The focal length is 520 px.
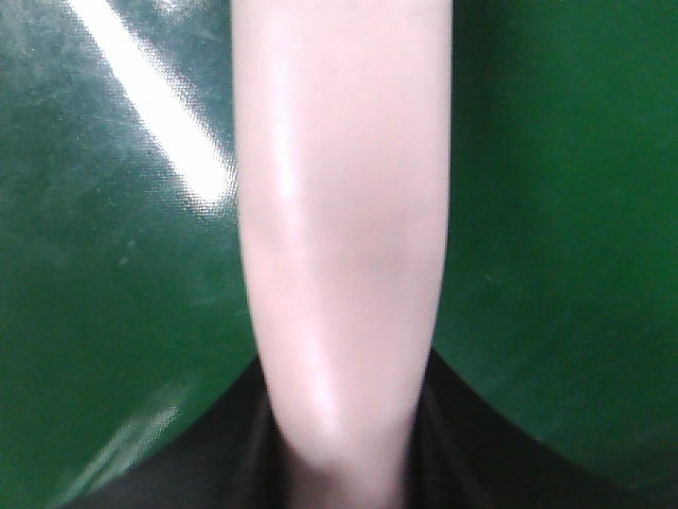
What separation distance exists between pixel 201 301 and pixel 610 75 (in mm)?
167

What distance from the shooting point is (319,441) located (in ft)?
0.299

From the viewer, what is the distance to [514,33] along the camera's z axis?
18.2cm

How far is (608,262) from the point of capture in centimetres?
19.2

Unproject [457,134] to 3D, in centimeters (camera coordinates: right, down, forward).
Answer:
(4.2, -3.7, 18.7)

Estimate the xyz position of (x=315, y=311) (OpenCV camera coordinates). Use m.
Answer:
(-0.004, 0.013, 0.090)

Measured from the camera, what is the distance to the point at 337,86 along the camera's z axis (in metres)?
0.084

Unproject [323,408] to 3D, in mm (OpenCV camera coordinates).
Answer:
(-3, 29, 90)

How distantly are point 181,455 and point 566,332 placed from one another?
6.47 inches

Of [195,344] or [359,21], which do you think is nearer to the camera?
[359,21]

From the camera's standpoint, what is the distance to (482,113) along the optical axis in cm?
18.6

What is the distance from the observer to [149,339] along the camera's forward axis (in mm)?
198

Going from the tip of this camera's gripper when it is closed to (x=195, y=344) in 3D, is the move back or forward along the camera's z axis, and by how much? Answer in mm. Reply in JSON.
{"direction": "forward", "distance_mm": 78}

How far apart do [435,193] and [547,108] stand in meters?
0.115

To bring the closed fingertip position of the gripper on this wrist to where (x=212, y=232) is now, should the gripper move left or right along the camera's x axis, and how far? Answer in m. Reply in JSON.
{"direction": "left", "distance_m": 0.047}

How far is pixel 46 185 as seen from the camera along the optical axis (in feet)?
0.627

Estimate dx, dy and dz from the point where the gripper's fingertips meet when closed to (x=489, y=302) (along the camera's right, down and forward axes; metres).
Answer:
(0.056, -0.006, 0.075)

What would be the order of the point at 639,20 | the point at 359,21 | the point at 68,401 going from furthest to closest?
1. the point at 68,401
2. the point at 639,20
3. the point at 359,21

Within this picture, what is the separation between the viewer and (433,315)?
0.325ft

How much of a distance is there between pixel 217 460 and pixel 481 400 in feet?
0.143

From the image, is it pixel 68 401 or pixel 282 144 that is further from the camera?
pixel 68 401

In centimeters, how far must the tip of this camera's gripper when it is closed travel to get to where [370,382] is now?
3.1

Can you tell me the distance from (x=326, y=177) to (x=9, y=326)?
0.560 feet

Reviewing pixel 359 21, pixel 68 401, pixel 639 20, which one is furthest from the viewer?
pixel 68 401

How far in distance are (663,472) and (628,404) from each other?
32 mm

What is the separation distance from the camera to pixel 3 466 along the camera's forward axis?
206mm

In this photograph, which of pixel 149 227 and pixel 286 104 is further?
pixel 149 227
